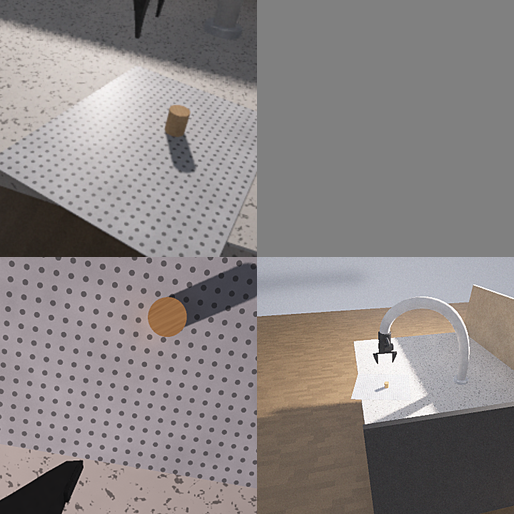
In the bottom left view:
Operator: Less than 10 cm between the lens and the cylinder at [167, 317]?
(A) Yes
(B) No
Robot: B
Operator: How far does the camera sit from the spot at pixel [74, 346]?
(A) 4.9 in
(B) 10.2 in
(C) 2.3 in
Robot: B
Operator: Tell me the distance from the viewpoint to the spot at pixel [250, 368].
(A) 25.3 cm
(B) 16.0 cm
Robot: A
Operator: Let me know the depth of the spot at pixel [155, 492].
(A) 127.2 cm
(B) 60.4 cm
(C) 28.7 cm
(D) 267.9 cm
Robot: C
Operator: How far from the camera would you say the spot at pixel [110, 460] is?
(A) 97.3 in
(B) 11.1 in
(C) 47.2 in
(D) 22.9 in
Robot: B
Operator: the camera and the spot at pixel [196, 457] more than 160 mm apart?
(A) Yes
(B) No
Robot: A
